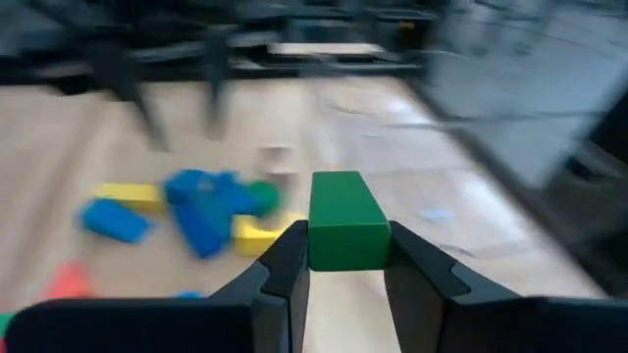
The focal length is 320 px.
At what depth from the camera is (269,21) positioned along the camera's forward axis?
0.25 metres

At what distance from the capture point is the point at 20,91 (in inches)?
19.87

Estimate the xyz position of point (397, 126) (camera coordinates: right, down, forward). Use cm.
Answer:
(13.2, -8.5, 52.4)

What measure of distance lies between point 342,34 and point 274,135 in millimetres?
1956

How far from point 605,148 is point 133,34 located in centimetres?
146.4

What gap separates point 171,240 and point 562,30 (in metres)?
4.09

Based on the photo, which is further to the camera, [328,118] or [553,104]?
[553,104]

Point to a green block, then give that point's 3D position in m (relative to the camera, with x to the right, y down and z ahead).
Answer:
(345, 230), at (0.008, 0.016, 0.094)

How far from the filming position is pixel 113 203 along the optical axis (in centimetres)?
32.7

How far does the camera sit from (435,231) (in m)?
0.36

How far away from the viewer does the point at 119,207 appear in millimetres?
326

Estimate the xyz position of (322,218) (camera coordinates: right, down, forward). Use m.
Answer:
(0.002, 0.013, 0.100)

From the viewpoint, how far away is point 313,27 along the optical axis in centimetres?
210.5

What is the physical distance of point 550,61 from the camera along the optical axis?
3.00 m

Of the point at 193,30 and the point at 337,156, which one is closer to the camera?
the point at 193,30

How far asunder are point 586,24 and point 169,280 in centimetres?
427.6

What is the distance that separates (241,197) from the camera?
355mm

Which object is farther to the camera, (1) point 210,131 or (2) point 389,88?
(2) point 389,88
